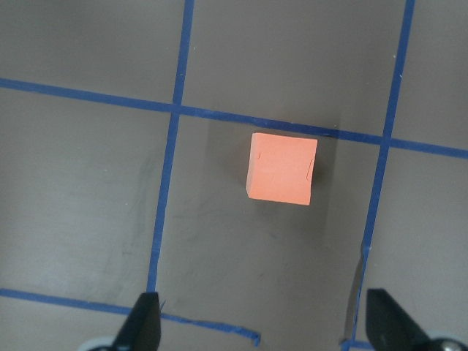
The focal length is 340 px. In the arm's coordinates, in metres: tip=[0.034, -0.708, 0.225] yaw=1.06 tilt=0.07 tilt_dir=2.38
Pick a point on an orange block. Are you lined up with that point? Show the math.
Orange block: at (282, 168)
Where the gripper would land: (244, 220)
Gap right in the image ~ 0.034 m
Gap up in the image ~ 0.059 m
Image right, in the arm's axes = (cos(yaw), sin(yaw)) = (cos(1.06), sin(1.06)) = (0.489, 0.872)
Image up, in the arm's axes = (-sin(yaw), cos(yaw)) = (-0.872, 0.489)
Move = gap right * image right + gap up * image up = 0.034 * (0.489, 0.872) + 0.059 * (-0.872, 0.489) = (-0.035, 0.058) m
New position = tip + move = (0.034, -0.708) + (-0.035, 0.058) = (-0.001, -0.650) m
Distance to move = sqrt((-0.035)**2 + 0.058**2) = 0.068 m
Lined up (within 0.02 m)? 0.068 >= 0.02, so no
